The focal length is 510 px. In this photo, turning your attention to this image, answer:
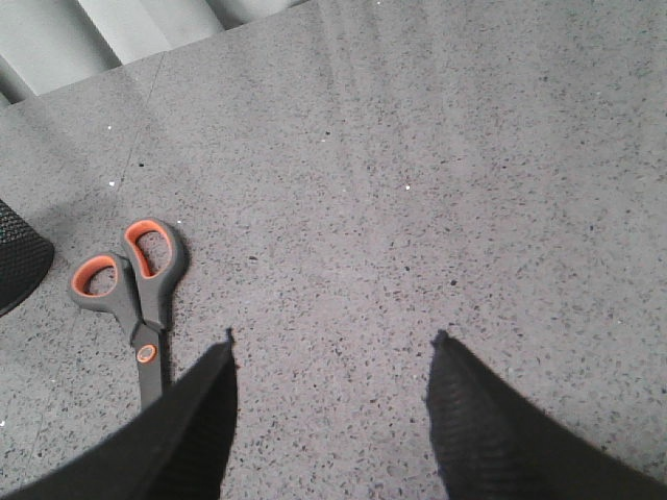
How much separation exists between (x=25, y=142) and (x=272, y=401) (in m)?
0.47

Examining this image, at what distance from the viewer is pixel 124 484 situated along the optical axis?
0.06 m

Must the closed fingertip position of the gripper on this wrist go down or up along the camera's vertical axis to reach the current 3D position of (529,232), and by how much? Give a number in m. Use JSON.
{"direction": "up", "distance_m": 0.035}

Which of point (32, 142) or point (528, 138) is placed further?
point (32, 142)

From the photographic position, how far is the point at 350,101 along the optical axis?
16.29 inches

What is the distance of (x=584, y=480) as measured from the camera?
63 mm

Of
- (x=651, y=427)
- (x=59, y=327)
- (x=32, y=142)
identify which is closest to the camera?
(x=651, y=427)

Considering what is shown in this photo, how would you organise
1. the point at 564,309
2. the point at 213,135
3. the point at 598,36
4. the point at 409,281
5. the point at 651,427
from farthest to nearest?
the point at 213,135 → the point at 598,36 → the point at 409,281 → the point at 564,309 → the point at 651,427

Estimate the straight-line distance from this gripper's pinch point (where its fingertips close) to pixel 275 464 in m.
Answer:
0.13

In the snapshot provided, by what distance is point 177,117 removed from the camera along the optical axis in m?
0.49

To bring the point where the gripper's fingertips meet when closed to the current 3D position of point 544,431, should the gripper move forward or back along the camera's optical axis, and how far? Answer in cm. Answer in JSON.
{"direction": "back", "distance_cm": 4.1}

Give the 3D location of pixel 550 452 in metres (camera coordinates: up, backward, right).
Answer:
(-0.029, -0.070, 0.029)

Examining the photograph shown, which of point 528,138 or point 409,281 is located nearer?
point 409,281

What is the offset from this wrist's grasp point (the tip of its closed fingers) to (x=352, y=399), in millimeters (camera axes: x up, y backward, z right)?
(-43, -121, 6)

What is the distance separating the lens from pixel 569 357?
0.22 metres

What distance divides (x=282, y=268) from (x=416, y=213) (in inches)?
3.44

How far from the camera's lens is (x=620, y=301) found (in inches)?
9.07

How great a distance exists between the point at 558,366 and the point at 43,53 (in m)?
0.64

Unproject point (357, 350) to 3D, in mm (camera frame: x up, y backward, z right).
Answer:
(-56, -255, 10)

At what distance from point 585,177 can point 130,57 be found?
0.54m

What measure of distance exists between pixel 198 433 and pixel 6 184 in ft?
1.70

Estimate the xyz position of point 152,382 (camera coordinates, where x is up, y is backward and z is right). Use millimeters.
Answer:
(-76, -273, -98)

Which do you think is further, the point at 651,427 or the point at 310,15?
the point at 310,15

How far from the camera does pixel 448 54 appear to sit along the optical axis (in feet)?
1.36

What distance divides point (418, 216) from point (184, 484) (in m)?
0.24

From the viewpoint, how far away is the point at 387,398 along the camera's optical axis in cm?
23.3

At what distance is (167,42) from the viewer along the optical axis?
1.974ft
